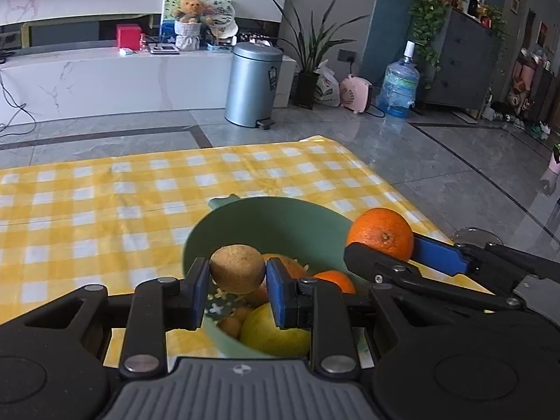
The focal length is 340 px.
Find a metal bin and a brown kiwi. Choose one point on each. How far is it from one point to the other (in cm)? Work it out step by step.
Metal bin: at (254, 84), depth ≈ 158.0 cm
Brown kiwi: at (237, 269), depth ≈ 14.8 cm
Difference across the image ≈ 53.9 cm
Depth difference = 158.0 − 14.8 = 143.2 cm
Straight-line distance = √(difference across the image² + depth difference²) = √(53.9² + 143.2²) = 153.0 cm
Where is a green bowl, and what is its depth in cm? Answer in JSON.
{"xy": [262, 221], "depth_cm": 36.7}
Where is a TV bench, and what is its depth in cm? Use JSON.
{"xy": [59, 84], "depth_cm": 141.3}
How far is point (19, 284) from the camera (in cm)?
29.8
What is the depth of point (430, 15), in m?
2.074
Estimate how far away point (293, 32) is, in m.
2.014
